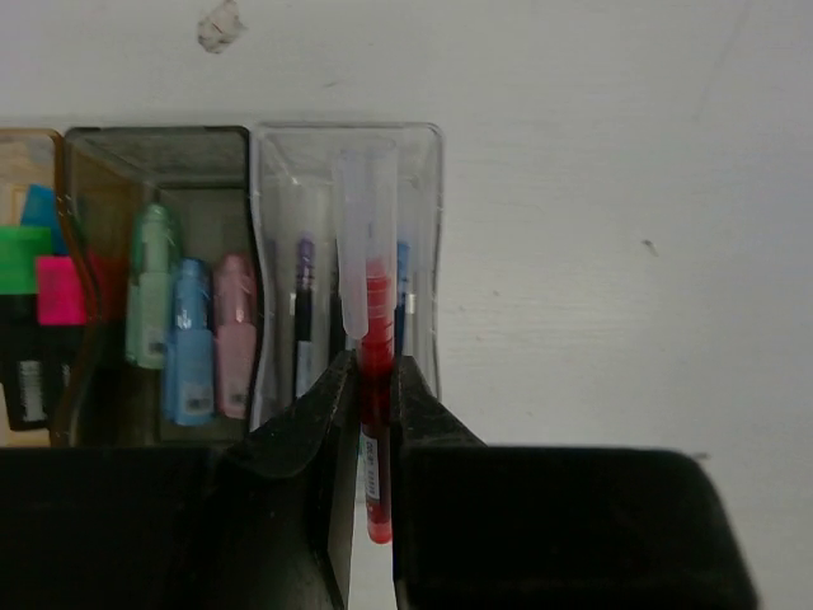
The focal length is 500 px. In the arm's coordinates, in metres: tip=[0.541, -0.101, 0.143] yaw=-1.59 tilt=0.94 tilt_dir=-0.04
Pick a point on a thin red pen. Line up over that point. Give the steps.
Thin red pen: pixel (376, 299)
Spot straight below the gripper: (379, 365)
Gap right in the image ≈ 0.000 m
Gap up in the image ≈ 0.018 m
Image right, in the arm's axes = (cos(yaw), sin(yaw)) = (cos(-1.59), sin(-1.59)) = (-0.019, -1.000)
Image up, in the arm's axes = (-sin(yaw), cos(yaw)) = (1.000, -0.019)
Move = gap right × image right + gap up × image up = 0.000 × (-0.019, -1.000) + 0.018 × (1.000, -0.019) = (0.018, 0.000) m
Goal = tip + move = (0.541, -0.101) + (0.018, 0.000) = (0.559, -0.101) m
Length of the move = √(0.018² + 0.000²) = 0.018 m
Lined up before moving (within 0.02 m)? 0.018 < 0.02, so yes
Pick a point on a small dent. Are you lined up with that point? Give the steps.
Small dent: pixel (220, 23)
Spot straight below the gripper: (379, 365)
Gap right in the image ≈ -0.092 m
Gap up in the image ≈ 0.182 m
Image right, in the arm's axes = (cos(yaw), sin(yaw)) = (cos(-1.59), sin(-1.59)) = (-0.019, -1.000)
Image up, in the arm's axes = (-sin(yaw), cos(yaw)) = (1.000, -0.019)
Move = gap right × image right + gap up × image up = -0.092 × (-0.019, -1.000) + 0.182 × (1.000, -0.019) = (0.184, 0.089) m
Goal = tip + move = (0.541, -0.101) + (0.184, 0.089) = (0.725, -0.012) m
Length of the move = √(0.184² + 0.089²) = 0.204 m
Lined up (within 0.02 m)? 0.204 ≥ 0.02, so no
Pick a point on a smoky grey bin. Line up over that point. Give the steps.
Smoky grey bin: pixel (154, 150)
Spot straight below the gripper: (379, 365)
Gap right in the image ≈ -0.107 m
Gap up in the image ≈ 0.095 m
Image right, in the arm's axes = (cos(yaw), sin(yaw)) = (cos(-1.59), sin(-1.59)) = (-0.019, -1.000)
Image up, in the arm's axes = (-sin(yaw), cos(yaw)) = (1.000, -0.019)
Move = gap right × image right + gap up × image up = -0.107 × (-0.019, -1.000) + 0.095 × (1.000, -0.019) = (0.097, 0.105) m
Goal = tip + move = (0.541, -0.101) + (0.097, 0.105) = (0.638, 0.004) m
Length of the move = √(0.097² + 0.105²) = 0.143 m
Lined up before moving (within 0.02 m)? 0.143 ≥ 0.02, so no
